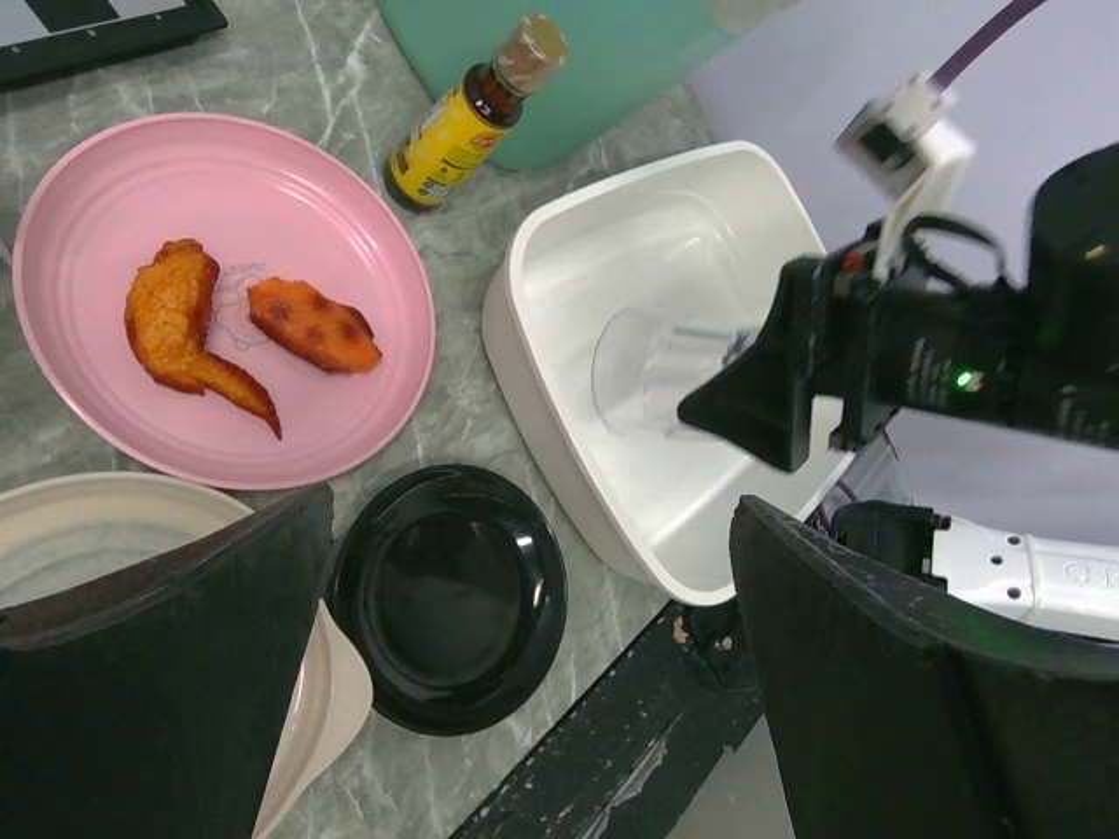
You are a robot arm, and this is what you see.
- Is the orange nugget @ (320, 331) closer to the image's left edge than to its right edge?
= yes
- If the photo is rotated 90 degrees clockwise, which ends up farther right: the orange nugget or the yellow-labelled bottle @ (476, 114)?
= the yellow-labelled bottle
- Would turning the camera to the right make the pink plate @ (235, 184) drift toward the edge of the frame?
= yes
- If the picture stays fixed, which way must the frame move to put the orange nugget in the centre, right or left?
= left
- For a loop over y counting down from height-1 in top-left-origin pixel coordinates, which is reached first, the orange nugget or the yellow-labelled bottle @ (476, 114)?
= the orange nugget
